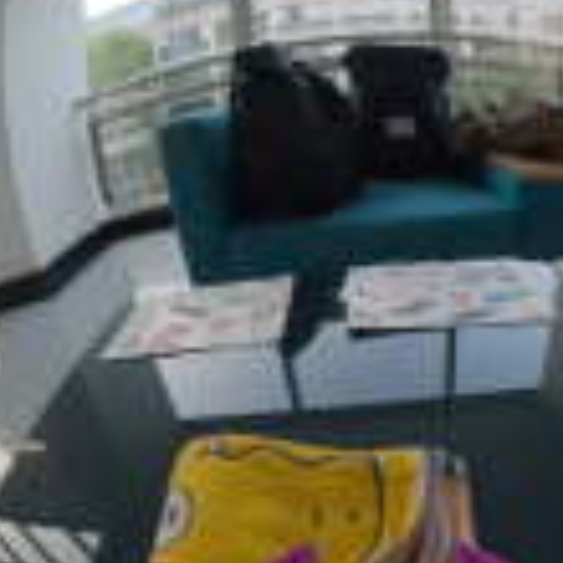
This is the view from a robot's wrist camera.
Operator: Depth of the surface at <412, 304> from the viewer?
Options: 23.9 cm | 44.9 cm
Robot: 44.9 cm
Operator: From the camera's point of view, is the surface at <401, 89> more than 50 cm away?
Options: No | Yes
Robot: Yes
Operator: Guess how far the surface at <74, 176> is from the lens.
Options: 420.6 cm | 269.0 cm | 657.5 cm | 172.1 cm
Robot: 269.0 cm
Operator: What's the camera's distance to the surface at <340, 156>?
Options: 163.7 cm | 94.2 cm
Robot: 94.2 cm
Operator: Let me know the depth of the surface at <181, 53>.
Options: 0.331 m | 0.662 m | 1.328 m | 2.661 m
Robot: 2.661 m
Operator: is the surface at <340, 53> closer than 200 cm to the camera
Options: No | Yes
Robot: No
